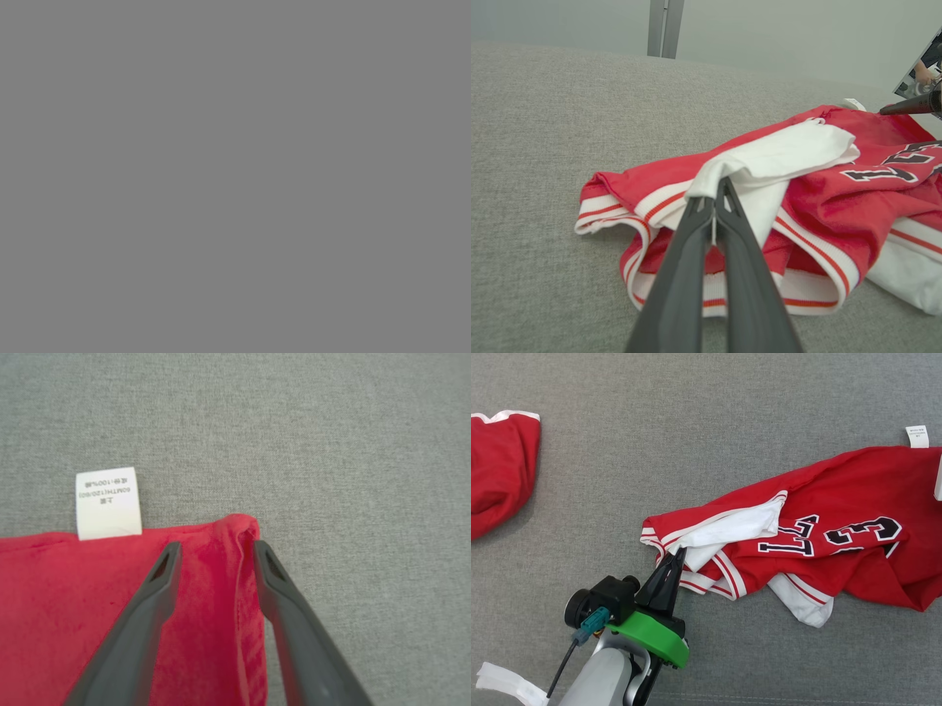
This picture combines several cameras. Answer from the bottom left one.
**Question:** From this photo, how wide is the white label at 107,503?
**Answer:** 2.7 cm

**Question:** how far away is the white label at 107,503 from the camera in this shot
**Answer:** 10.7 cm

